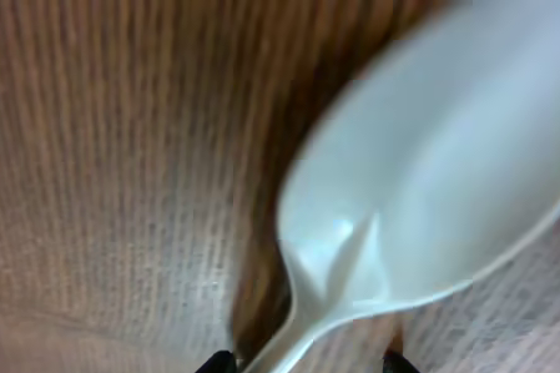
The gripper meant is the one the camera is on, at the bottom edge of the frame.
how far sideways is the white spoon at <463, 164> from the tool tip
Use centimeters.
Best guess: 2.6 cm right.
